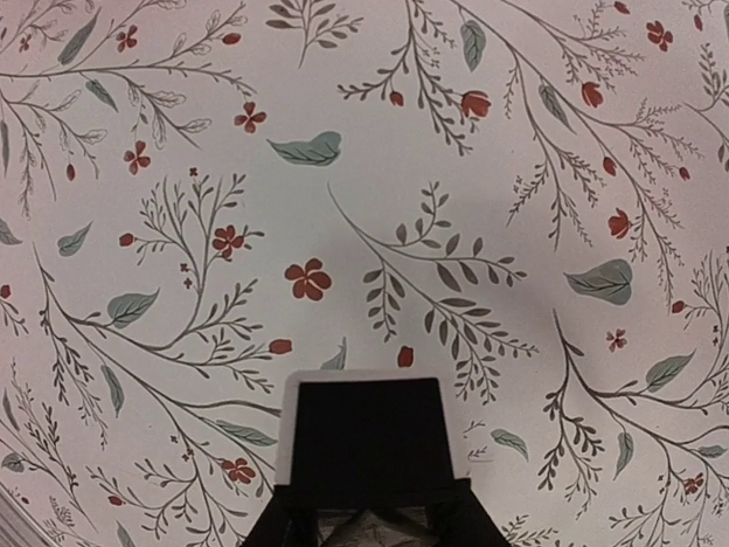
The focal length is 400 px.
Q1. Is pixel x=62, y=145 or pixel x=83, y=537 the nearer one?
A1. Pixel x=62, y=145.

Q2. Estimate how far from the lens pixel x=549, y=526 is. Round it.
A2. 6 in.

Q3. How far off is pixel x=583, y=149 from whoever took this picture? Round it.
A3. 5 in.

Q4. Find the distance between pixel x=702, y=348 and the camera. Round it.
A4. 6 in.

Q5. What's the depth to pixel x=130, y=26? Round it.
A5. 6 in.

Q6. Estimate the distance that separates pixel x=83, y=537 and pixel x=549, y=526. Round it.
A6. 11 in.

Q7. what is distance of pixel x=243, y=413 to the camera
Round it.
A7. 6 in.

